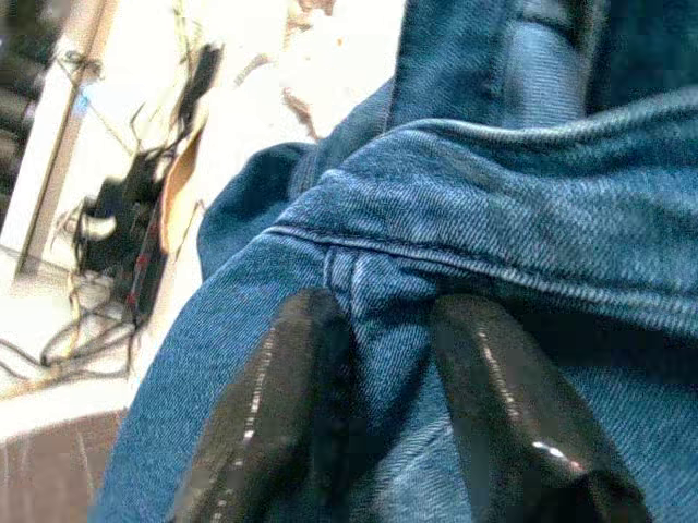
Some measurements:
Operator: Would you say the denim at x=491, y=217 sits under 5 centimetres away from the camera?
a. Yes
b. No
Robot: b
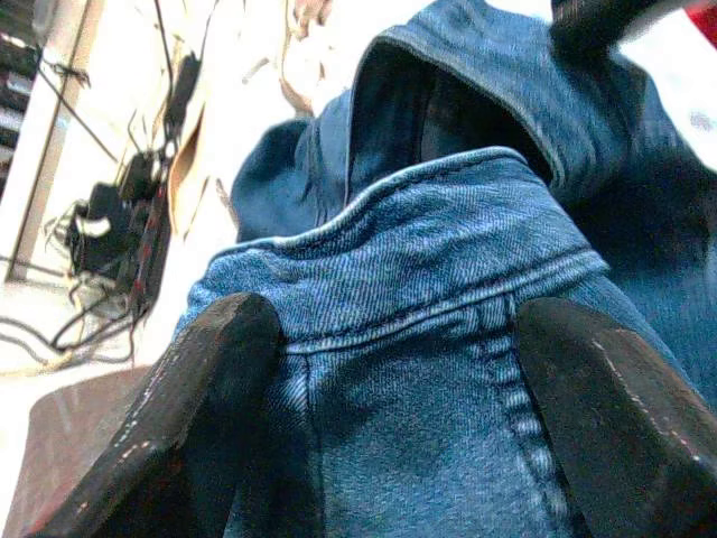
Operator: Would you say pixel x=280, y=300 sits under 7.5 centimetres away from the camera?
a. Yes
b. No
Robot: b
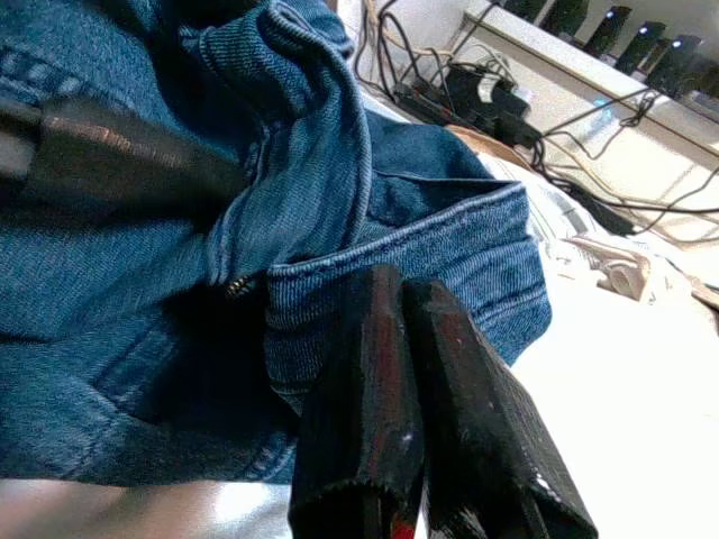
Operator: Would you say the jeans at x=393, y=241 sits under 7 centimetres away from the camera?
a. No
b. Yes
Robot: a
